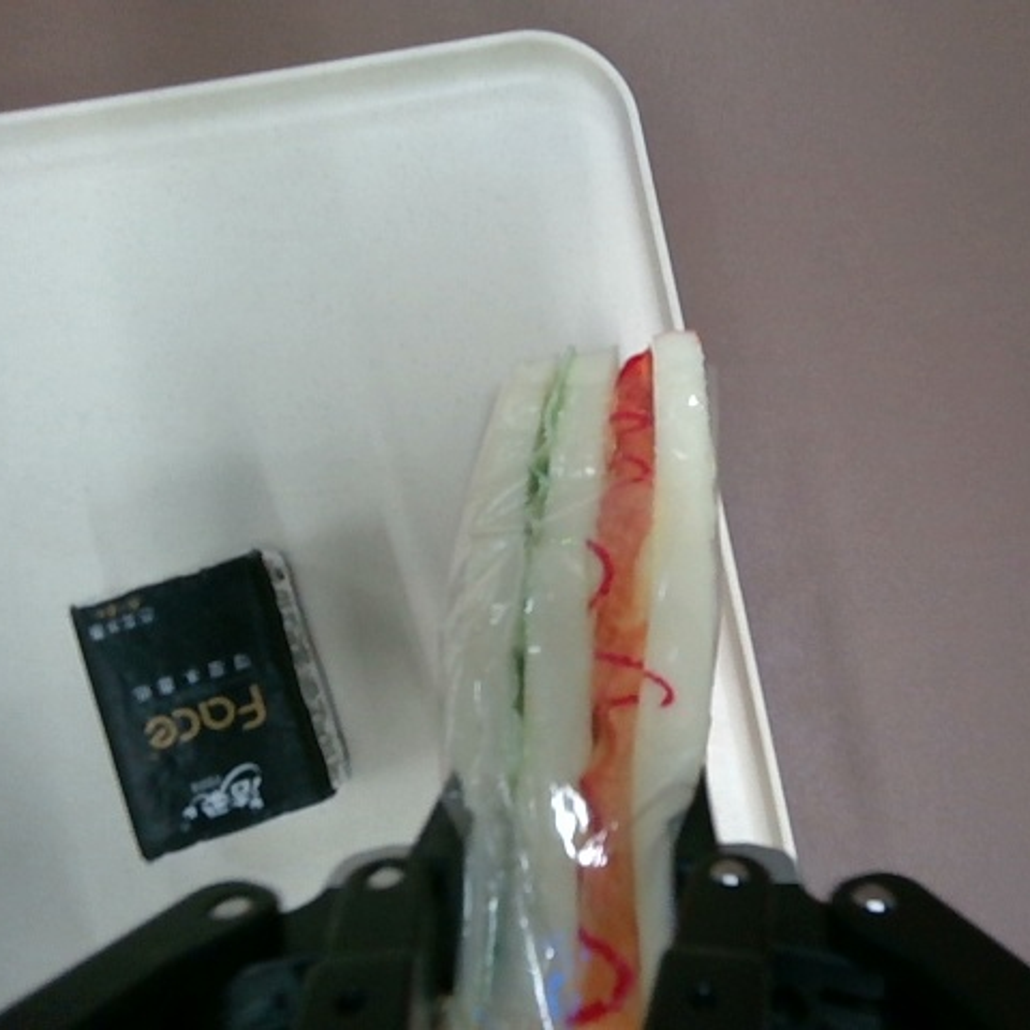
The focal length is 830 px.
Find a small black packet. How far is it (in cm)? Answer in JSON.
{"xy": [209, 700], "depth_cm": 22.2}
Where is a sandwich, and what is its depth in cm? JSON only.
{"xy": [584, 709], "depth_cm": 13.3}
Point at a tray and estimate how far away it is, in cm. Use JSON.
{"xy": [262, 322], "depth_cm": 26.0}
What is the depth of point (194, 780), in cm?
22.1
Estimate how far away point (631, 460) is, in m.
0.16
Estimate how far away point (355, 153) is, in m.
0.27
